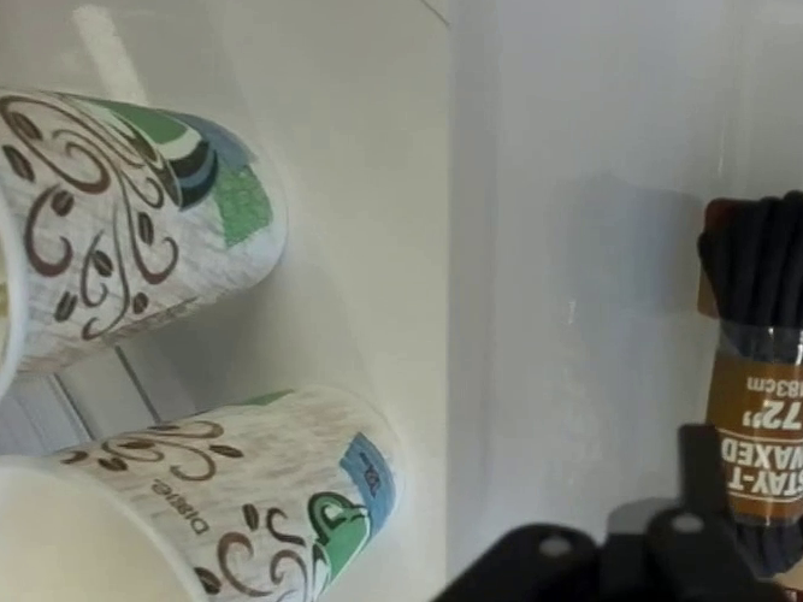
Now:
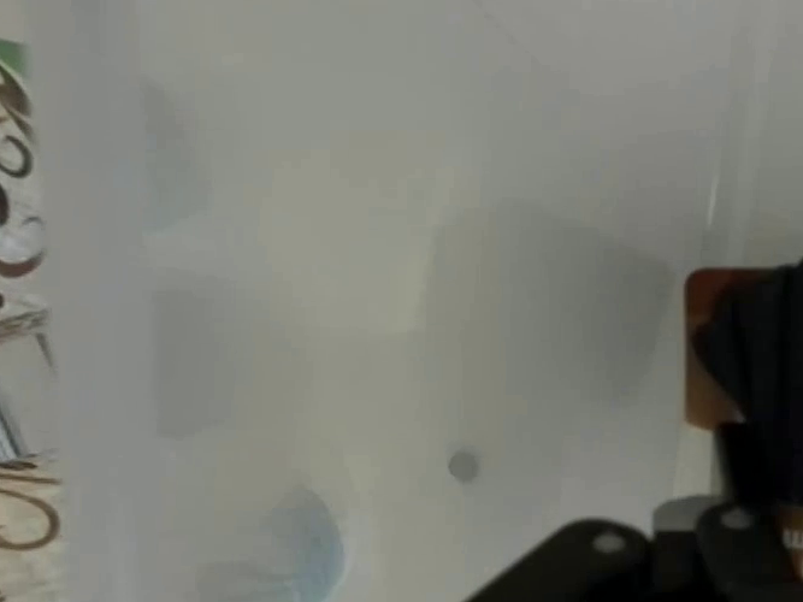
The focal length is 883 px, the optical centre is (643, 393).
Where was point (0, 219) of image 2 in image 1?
[149, 241]
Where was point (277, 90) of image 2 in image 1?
[321, 126]
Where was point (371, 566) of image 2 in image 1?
[416, 500]
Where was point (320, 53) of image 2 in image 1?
[357, 95]
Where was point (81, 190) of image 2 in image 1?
hidden
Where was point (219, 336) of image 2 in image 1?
[277, 325]
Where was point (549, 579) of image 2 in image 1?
on the gripper
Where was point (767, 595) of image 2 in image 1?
on the gripper
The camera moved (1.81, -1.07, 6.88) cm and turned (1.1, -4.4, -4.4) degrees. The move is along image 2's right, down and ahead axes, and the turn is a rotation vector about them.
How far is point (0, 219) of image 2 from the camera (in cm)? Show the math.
Same point in image 1: (149, 241)
Lens distortion: small
Without the rotation = (149, 241) rotated by (-1.1, 4.4, 4.4) degrees = (248, 230)
Shift in x = 248 - 0 = 248 px
Pixels from centre = 248 - 643 = -395 px
Depth = (focal length * move right - pixels from centre * move ahead) / shift = (883 * 1.81 - (-395) * 6.88) / 248 = (1598.23 - (-2717.6)) / 248 = 4315.83 / 248 = 17.4 cm
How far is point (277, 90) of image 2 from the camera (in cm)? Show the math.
Same point in image 1: (321, 126)
Lens distortion: small
Without the rotation = (321, 126) rotated by (-1.1, 4.4, 4.4) degrees = (417, 130)
Shift in x = 417 - 277 = 140 px
Pixels from centre = 417 - 643 = -226 px
Depth = (focal length * move right - pixels from centre * move ahead) / shift = (883 * 1.81 - (-226) * 6.88) / 140 = (1598.23 - (-1554.88)) / 140 = 3153.11 / 140 = 22.5 cm
